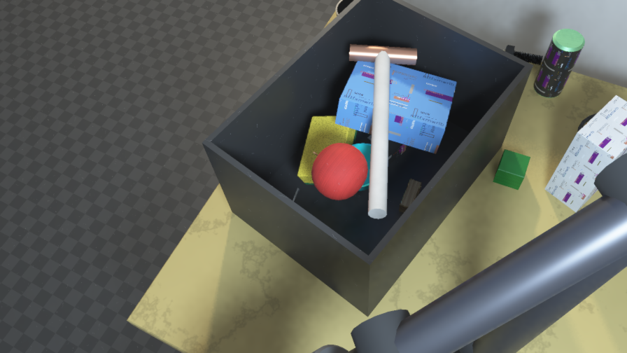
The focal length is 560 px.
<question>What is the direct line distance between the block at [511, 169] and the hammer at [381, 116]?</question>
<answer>about 26.9 cm</answer>
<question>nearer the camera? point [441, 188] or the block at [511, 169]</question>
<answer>point [441, 188]</answer>
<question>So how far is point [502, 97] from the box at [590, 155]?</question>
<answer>about 16.4 cm</answer>
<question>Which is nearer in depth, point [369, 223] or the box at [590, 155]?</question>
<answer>the box at [590, 155]</answer>
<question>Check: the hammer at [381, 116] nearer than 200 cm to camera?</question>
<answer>yep</answer>
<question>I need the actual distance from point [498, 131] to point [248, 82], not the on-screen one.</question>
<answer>about 153.6 cm</answer>
